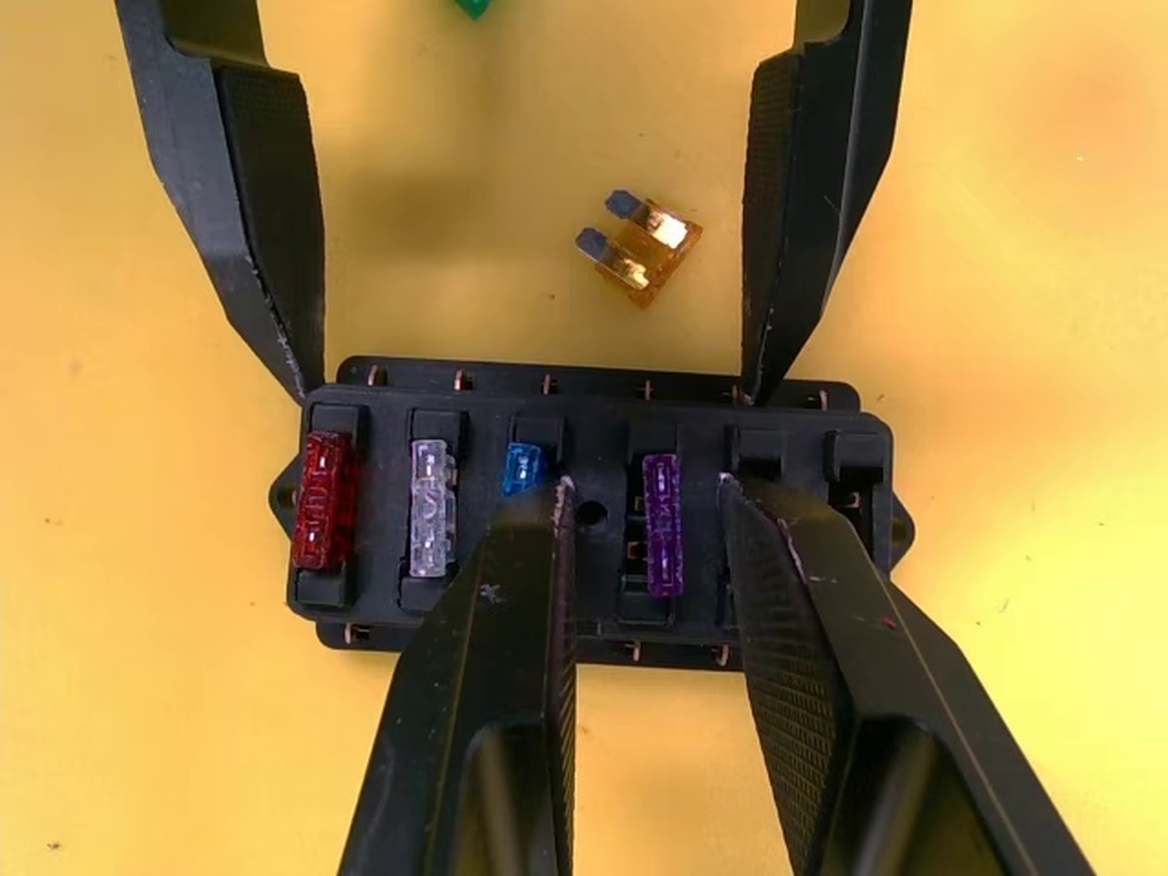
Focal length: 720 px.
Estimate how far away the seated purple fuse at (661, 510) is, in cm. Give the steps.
Actual span: about 2.0 cm
Edge pixels: (660, 454), (665, 597)
Span in the image = sqrt((665 - 660)^2 + (597 - 454)^2) = 143 px
Depth = focal length * actual span / span in the image = 720 * 2.0 / 143 = 10.1 cm
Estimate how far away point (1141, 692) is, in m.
0.13
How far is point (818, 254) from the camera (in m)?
0.10
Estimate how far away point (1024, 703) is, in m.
0.13
